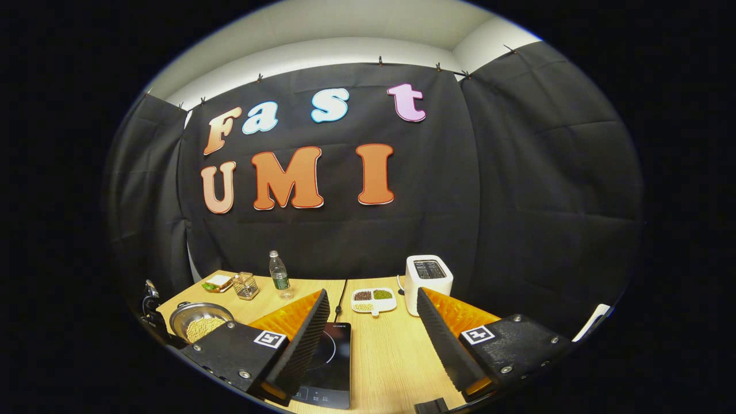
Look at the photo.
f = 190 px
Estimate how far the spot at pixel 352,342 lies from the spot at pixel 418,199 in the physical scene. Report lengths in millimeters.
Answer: 660 mm
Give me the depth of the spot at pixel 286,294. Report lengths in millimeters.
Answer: 571 mm
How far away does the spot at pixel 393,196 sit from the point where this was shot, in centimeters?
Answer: 77.3 cm
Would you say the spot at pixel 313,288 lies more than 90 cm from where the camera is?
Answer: no
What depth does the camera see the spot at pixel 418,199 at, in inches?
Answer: 30.6 in
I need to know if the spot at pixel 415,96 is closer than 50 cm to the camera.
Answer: no
